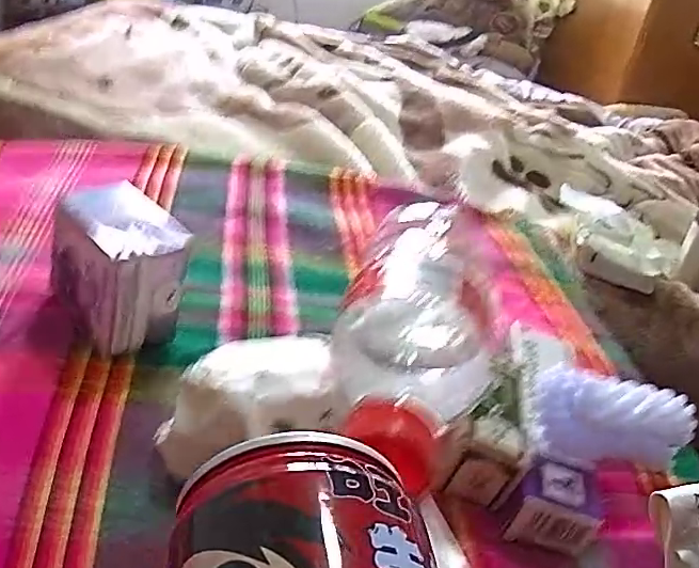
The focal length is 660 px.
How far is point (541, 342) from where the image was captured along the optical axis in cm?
33.7

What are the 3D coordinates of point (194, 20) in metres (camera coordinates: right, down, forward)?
(-0.343, -0.639, 1.435)

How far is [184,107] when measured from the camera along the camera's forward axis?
2.639 feet

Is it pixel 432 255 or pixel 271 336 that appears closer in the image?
pixel 432 255

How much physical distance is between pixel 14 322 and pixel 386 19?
2384 mm

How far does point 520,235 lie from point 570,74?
2.215 meters

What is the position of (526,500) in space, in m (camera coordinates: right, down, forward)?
(0.067, 0.078, 0.230)

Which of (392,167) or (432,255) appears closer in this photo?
(432,255)

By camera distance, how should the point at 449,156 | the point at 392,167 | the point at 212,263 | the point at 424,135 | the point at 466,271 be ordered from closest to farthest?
1. the point at 466,271
2. the point at 212,263
3. the point at 392,167
4. the point at 449,156
5. the point at 424,135

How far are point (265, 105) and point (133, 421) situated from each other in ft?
2.287

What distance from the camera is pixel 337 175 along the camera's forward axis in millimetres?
518

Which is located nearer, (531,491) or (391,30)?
(531,491)

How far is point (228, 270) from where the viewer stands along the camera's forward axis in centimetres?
36.5

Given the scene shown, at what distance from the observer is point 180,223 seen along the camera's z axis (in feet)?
1.324

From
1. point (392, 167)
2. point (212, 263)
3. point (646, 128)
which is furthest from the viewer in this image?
point (646, 128)

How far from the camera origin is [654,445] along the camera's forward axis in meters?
0.276

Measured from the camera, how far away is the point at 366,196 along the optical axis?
500mm

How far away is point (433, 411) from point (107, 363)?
150mm

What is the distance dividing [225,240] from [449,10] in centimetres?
243.6

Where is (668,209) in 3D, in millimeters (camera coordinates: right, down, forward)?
(490, -143, 943)

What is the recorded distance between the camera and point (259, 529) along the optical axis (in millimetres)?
99

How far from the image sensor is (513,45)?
2.531 metres

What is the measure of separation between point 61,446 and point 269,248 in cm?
20.2
